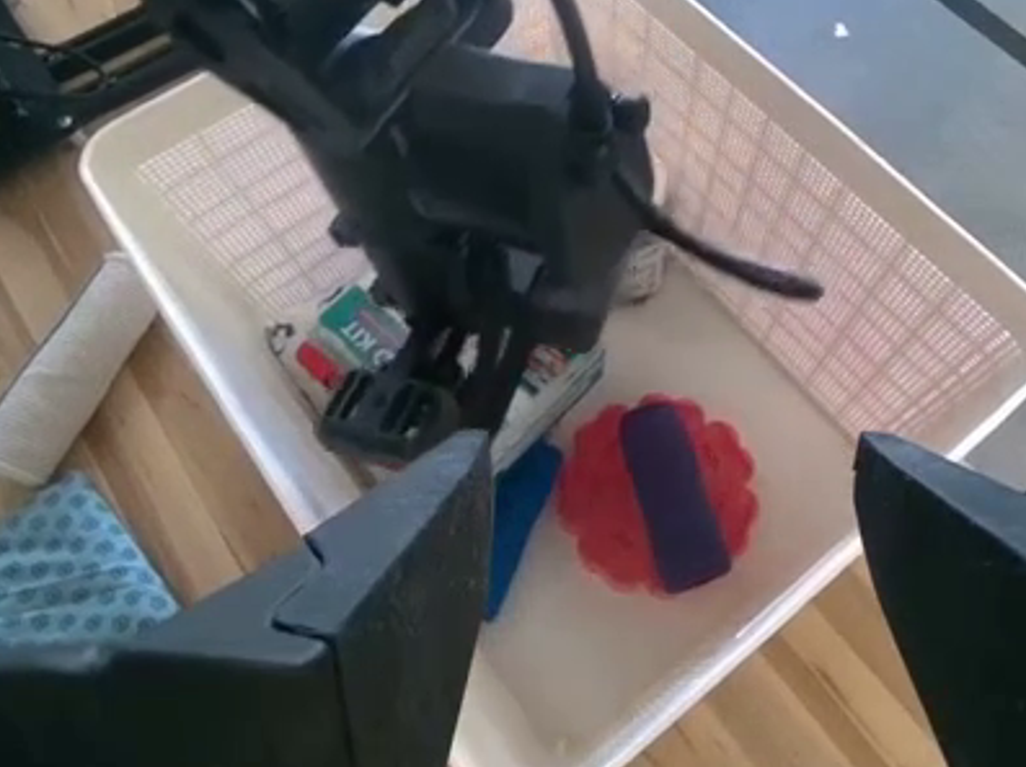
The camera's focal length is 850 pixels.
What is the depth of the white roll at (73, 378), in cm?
52.2
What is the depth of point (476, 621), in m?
0.097
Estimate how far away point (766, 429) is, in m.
0.554
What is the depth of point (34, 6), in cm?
73.9
